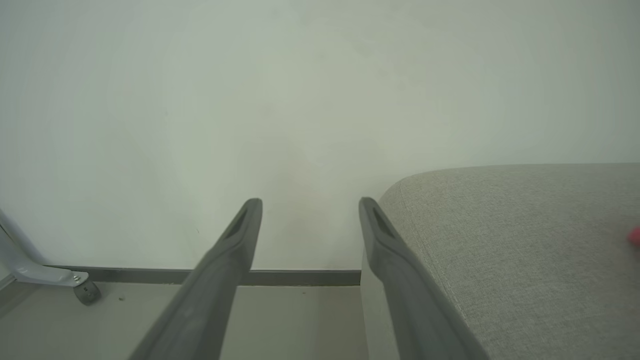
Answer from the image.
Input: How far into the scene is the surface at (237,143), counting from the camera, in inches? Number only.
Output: 16.9
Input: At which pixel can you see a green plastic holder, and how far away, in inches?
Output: not found
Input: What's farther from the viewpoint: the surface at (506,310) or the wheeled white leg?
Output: wheeled white leg
